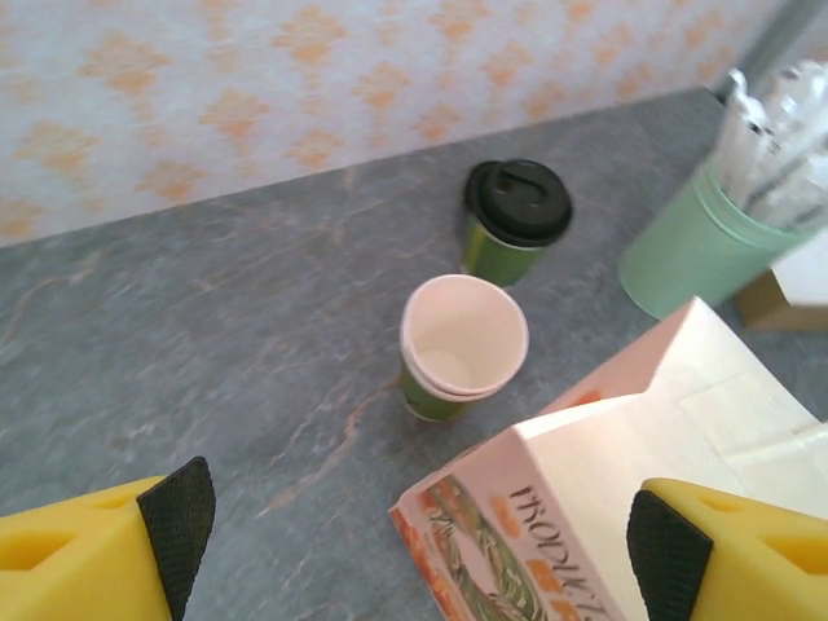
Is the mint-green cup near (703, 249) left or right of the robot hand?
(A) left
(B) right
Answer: B
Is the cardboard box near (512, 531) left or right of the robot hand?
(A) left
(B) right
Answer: B
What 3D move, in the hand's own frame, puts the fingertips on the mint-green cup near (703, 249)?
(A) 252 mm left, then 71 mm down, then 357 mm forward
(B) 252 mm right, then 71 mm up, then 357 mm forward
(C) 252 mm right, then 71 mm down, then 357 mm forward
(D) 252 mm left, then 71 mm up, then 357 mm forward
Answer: C
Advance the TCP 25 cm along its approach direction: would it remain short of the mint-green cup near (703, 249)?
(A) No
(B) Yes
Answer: B
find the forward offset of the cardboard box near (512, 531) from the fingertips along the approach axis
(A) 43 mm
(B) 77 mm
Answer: B
